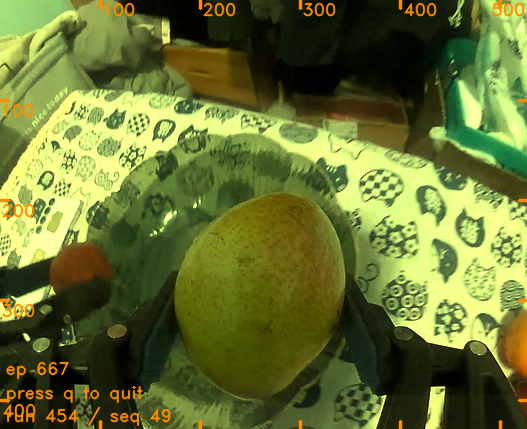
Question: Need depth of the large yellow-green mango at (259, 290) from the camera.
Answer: 7.7 centimetres

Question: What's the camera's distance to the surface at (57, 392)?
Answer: 4.8 centimetres

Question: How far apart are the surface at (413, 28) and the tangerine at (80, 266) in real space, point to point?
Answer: 53.7 centimetres

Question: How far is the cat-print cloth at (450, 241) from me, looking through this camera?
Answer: 20.2 centimetres

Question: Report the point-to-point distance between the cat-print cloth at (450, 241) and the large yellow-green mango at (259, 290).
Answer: 20.8 centimetres

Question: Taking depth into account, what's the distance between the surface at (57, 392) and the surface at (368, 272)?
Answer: 20.2 centimetres

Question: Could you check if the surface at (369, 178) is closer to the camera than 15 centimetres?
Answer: no

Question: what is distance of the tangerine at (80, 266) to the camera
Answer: 13.6 centimetres

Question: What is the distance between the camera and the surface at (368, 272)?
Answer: 19.7 centimetres

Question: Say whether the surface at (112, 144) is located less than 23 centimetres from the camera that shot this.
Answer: no

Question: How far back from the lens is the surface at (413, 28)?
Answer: 33.4 centimetres

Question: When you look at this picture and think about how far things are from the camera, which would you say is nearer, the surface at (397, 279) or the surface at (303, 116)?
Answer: the surface at (397, 279)

